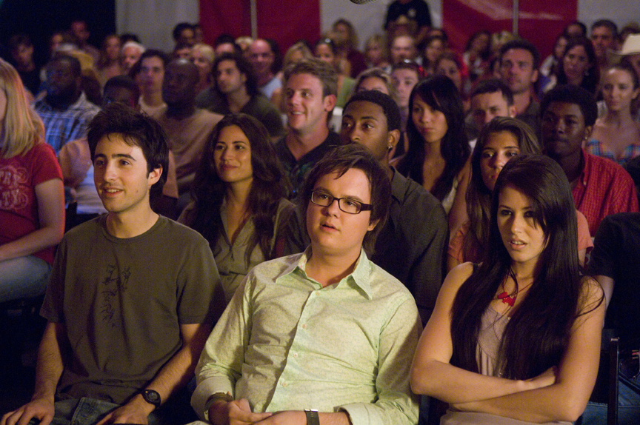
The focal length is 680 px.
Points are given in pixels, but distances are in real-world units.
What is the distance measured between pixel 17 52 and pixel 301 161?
210 inches

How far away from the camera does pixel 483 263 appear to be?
185 cm

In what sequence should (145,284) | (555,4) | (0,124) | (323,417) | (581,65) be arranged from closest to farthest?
(323,417) < (145,284) < (0,124) < (581,65) < (555,4)

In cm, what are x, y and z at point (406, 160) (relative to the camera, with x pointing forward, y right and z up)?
(332, 42, 26)

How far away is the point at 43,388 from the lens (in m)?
1.95

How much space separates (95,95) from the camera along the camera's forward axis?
19.0 ft

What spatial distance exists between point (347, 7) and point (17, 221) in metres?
5.96

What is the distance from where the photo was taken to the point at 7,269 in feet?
9.18

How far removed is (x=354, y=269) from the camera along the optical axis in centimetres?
183

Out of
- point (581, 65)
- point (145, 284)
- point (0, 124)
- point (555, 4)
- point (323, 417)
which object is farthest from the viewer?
point (555, 4)

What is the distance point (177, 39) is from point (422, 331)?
6.98 m

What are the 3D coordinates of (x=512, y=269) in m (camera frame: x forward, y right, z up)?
(1.83, 0.52, -0.16)

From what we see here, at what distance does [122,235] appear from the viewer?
80.4 inches

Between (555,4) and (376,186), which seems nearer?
(376,186)

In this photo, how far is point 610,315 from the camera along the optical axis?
7.62 ft

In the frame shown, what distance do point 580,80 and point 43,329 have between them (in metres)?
4.13

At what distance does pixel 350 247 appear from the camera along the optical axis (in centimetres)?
185

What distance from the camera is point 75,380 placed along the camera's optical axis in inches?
77.3

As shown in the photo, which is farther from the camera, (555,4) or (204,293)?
(555,4)

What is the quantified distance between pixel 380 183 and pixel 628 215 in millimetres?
936

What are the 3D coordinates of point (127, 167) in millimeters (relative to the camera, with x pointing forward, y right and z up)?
(2051, -584, 136)

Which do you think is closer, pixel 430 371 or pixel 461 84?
pixel 430 371

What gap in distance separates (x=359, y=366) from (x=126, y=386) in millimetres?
695
